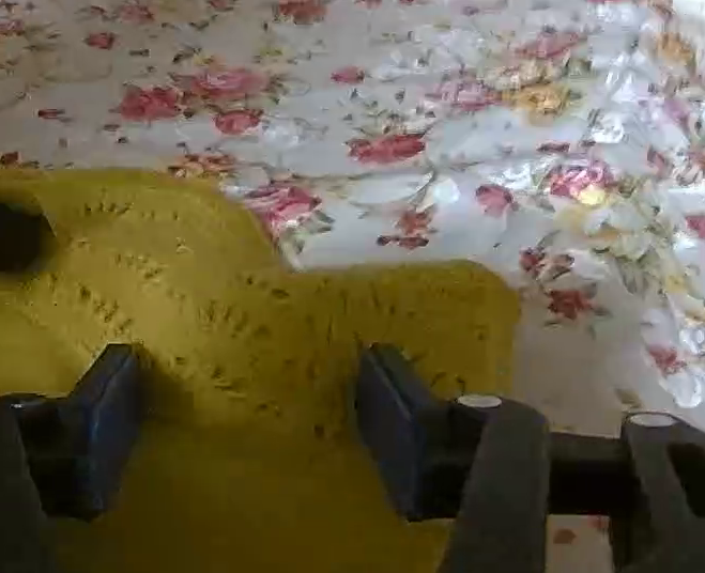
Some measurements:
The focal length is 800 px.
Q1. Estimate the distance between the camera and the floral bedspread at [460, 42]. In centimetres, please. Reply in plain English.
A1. Depth: 33.1 cm.

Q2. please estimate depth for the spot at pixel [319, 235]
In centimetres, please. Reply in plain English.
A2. 23.0 cm, roughly.

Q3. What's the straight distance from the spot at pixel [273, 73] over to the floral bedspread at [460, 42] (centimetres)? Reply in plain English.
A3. The distance is about 8.5 cm.

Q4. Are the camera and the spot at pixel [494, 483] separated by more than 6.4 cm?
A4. Yep.

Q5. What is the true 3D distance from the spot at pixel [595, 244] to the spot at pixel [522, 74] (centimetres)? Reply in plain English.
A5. The distance is about 10.5 cm.

